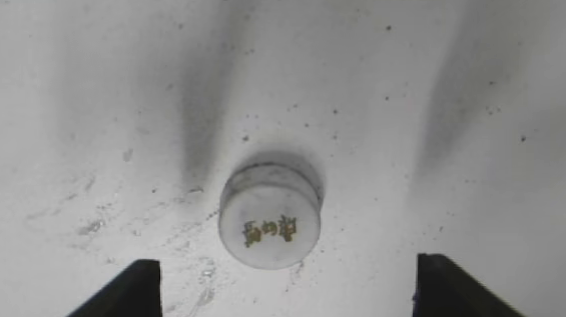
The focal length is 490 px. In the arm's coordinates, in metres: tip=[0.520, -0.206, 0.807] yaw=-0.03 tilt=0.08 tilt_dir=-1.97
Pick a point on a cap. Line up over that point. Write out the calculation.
Cap: pixel (270, 227)
Going straight down, the gripper lands at: (292, 249)
Error right in the image ≈ -0.006 m
Error up in the image ≈ 0.007 m
Image right, in the arm's axes = (cos(yaw), sin(yaw)) = (cos(-0.03), sin(-0.03)) = (1.000, -0.030)
Image up, in the arm's axes = (-sin(yaw), cos(yaw)) = (0.030, 1.000)
Move = error right × image right + error up × image up = -0.006 × (1.000, -0.030) + 0.007 × (0.030, 1.000) = (-0.006, 0.007) m
Goal = tip + move = (0.520, -0.206) + (-0.006, 0.007) = (0.514, -0.199) m
Distance to move = √((-0.006)² + 0.007²) = 0.009 m
Lined up already (within 0.02 m)? 0.009 < 0.02, so yes
